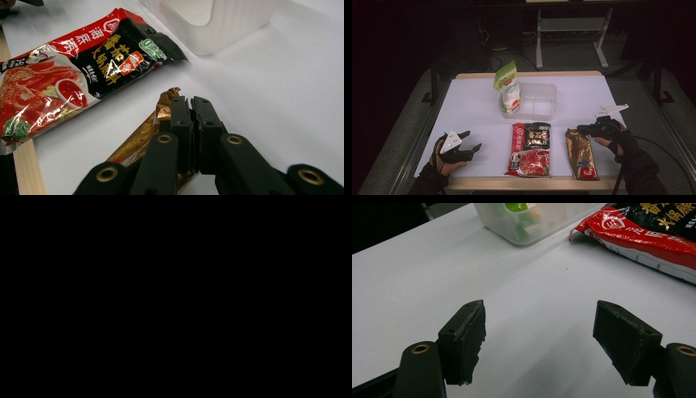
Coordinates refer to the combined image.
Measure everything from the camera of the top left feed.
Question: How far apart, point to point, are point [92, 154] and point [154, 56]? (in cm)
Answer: 12.8 cm.

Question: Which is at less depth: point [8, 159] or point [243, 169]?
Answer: Point [243, 169].

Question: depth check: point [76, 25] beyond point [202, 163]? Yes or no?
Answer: Yes.

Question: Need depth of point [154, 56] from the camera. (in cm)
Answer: 20.8 cm.

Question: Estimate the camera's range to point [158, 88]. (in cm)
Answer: 21.9 cm.

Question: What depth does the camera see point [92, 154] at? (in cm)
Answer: 18.5 cm.

